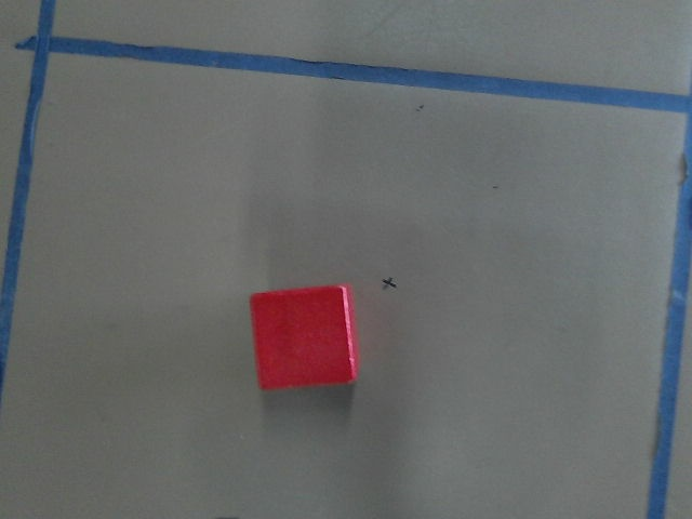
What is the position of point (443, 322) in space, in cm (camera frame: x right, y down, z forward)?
(5.7, 3.9, 29.7)

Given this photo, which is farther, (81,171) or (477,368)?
(81,171)

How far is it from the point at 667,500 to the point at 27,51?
0.476 meters

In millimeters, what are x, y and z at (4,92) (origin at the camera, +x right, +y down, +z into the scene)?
(-220, -106, 320)

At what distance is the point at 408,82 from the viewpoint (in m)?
0.301

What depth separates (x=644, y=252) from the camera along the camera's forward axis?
290mm

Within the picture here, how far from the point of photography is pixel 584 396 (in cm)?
29.0

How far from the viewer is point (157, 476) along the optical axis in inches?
12.10

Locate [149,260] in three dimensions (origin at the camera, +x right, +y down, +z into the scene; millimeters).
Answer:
(-123, 1, 311)

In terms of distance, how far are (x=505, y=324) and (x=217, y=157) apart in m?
0.201

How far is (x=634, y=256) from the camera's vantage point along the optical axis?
0.290 m

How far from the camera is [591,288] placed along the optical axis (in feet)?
0.956

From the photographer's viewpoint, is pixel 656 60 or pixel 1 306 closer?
pixel 656 60

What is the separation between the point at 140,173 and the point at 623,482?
0.343m

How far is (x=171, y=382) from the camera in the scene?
30.8 centimetres

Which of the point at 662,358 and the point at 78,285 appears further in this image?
the point at 78,285

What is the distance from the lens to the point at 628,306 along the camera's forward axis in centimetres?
29.0

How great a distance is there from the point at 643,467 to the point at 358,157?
0.806 ft

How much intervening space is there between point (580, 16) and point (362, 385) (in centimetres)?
25.4

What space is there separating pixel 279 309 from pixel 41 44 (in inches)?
9.39

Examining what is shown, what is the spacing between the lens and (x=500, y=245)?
0.970 feet
